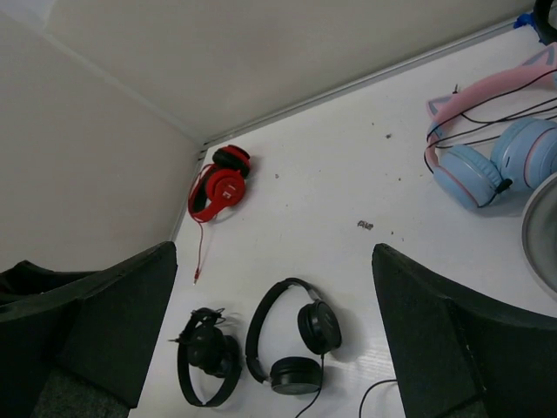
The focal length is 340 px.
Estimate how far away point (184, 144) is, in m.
1.052
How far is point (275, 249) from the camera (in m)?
0.640
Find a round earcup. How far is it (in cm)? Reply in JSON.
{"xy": [465, 173], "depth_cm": 39.1}
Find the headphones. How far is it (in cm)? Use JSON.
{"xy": [205, 348], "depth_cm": 54.4}
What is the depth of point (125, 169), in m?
0.905
